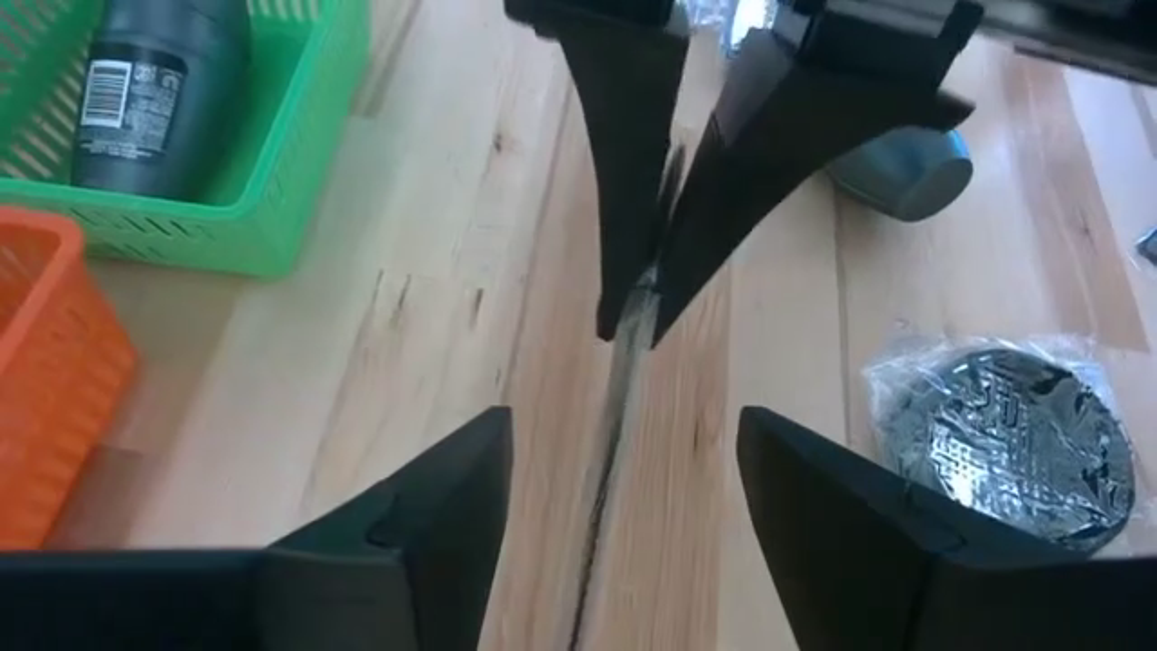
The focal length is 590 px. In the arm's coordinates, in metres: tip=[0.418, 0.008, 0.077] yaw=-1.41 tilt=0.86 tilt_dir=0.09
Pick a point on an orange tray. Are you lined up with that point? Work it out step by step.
Orange tray: pixel (65, 349)
Spot straight below the gripper: (594, 523)
Offset right in the picture ≈ -0.141 m
Offset up in the picture ≈ 0.032 m
Picture right, in the arm's axes = (cos(yaw), sin(yaw)) = (cos(-1.41), sin(-1.41)) = (0.160, -0.987)
Picture up, in the arm's axes = (-sin(yaw), cos(yaw)) = (0.987, 0.160)
Move = offset right × picture right + offset up × picture up = -0.141 × (0.160, -0.987) + 0.032 × (0.987, 0.160) = (0.009, 0.144) m
Target = tip + move = (0.418, 0.008) + (0.009, 0.144) = (0.427, 0.152) m
Distance to move = √(0.009² + 0.144²) = 0.144 m
Lined up (within 0.02 m)? 0.144 ≥ 0.02, so no
